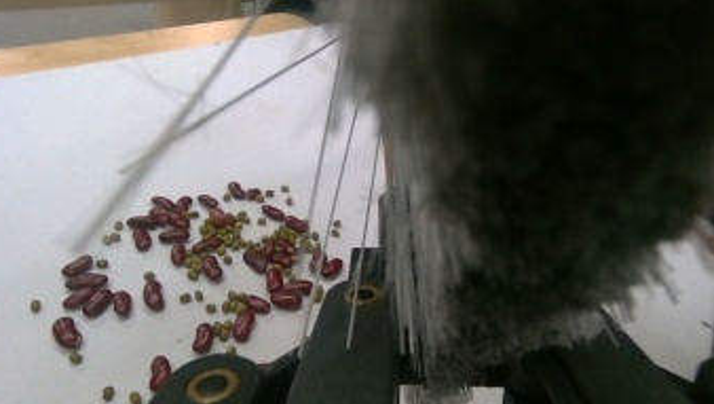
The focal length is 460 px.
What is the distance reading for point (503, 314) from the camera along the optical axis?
0.06m

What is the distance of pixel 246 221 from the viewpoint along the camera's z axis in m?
0.28

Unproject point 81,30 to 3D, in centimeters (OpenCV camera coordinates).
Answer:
(-83.1, -51.7, 145.0)

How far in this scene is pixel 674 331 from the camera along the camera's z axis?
27.0 centimetres

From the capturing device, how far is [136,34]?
51.8 cm

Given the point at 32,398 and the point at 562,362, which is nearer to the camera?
the point at 562,362

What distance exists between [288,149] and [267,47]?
0.21m

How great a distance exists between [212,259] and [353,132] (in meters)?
0.18

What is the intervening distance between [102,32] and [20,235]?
4.906 feet

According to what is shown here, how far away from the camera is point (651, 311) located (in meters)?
0.28

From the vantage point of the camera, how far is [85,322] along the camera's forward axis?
0.21 metres

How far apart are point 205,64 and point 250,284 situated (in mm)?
281

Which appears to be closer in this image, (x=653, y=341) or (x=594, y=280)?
(x=594, y=280)

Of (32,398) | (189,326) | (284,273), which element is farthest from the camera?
(284,273)

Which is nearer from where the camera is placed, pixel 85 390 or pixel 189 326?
pixel 85 390

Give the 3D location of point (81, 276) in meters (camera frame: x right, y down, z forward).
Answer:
(-0.133, 0.036, 0.228)

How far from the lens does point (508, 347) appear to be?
66mm

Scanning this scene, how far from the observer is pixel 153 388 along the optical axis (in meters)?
0.19

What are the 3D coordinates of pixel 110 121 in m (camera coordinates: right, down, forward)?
(-0.178, -0.058, 0.345)

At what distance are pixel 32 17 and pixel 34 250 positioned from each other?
1.44 meters

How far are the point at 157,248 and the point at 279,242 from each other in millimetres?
65

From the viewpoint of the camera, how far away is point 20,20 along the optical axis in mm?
1329

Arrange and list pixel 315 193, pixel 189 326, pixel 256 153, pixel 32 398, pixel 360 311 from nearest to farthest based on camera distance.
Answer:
pixel 360 311
pixel 32 398
pixel 189 326
pixel 315 193
pixel 256 153
